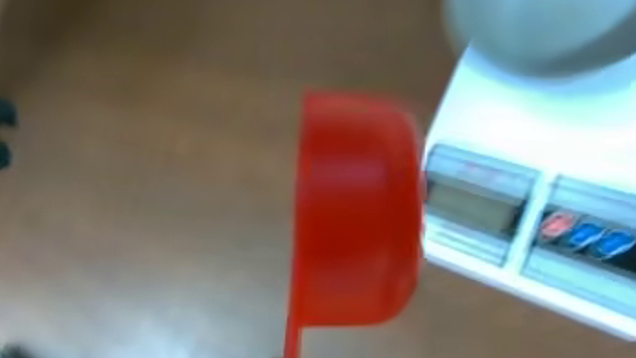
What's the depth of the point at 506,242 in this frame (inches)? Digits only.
12.6
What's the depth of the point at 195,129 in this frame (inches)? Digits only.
20.7
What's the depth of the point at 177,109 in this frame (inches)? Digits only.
21.5
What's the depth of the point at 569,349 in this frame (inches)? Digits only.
11.9
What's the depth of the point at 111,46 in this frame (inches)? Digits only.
25.6
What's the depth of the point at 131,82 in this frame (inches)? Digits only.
23.8
